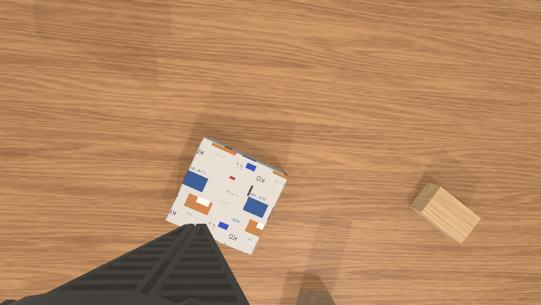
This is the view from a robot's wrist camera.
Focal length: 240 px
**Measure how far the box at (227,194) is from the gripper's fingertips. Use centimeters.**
10.9 cm

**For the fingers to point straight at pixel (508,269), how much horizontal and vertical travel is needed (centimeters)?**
30.2 cm right, 11.6 cm down

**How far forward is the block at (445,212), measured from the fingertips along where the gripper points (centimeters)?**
13.0 cm

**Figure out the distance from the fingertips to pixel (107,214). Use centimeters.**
17.7 cm

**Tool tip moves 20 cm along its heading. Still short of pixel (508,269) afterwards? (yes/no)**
no

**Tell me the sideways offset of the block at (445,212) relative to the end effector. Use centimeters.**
20.7 cm right

